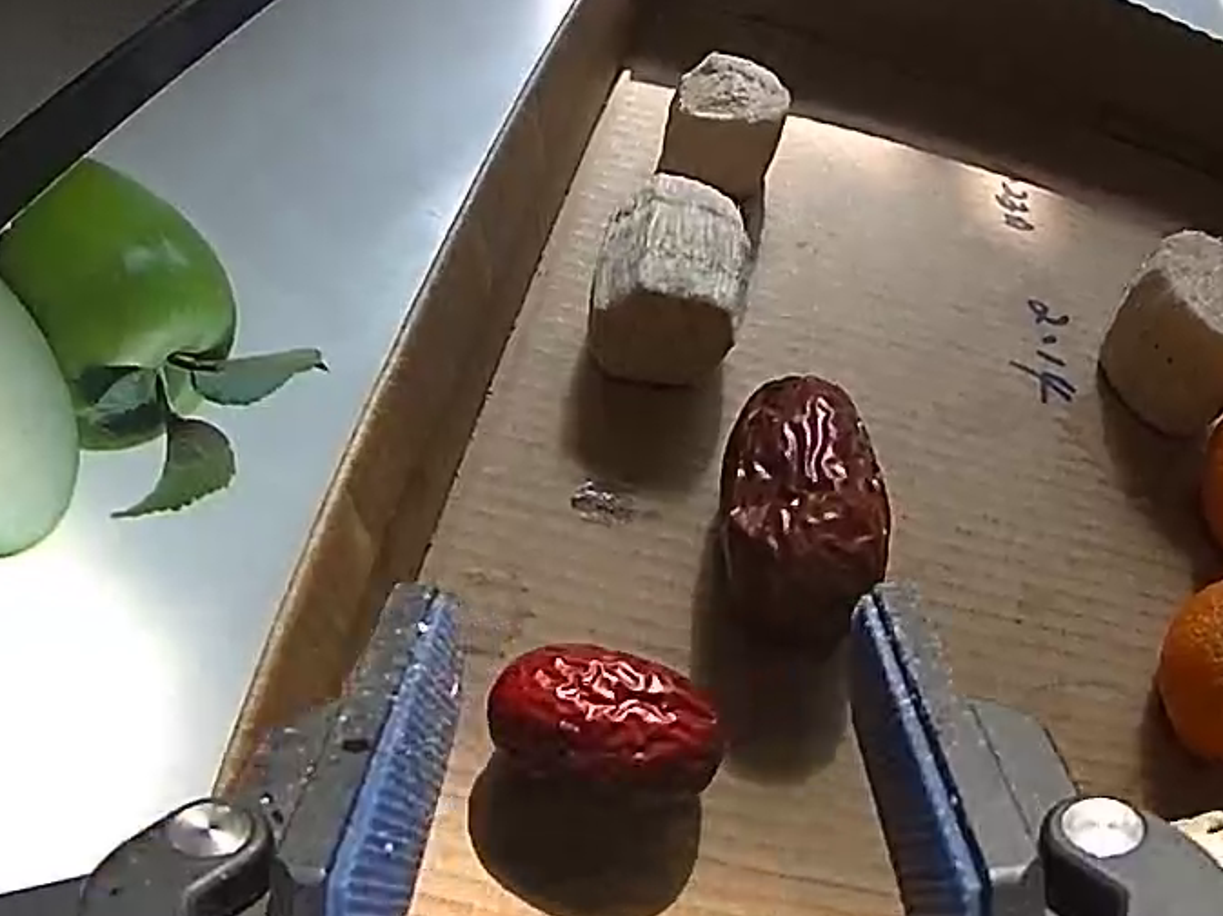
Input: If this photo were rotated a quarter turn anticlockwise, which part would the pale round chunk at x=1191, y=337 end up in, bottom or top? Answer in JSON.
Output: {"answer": "top"}
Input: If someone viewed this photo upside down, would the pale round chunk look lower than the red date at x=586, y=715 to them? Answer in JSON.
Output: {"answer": "yes"}
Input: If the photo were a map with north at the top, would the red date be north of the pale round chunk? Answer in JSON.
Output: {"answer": "no"}
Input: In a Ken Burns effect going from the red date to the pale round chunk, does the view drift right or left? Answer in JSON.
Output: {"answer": "right"}
